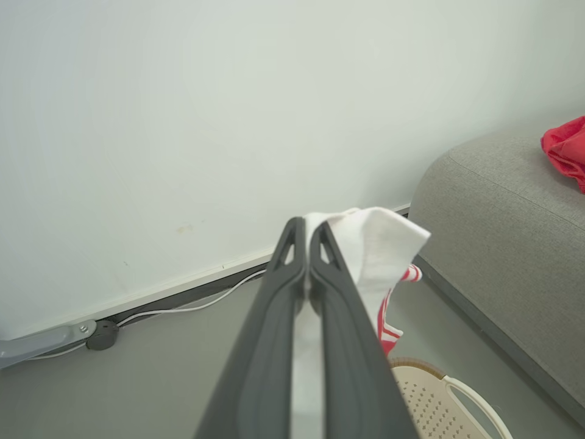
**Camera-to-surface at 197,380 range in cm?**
50.9 centimetres from the camera.

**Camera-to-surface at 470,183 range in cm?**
46.1 centimetres from the camera.

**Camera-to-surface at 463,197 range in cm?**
46.8 centimetres from the camera.

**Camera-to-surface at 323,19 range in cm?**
43.8 centimetres from the camera.

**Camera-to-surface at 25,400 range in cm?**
48.3 centimetres from the camera.

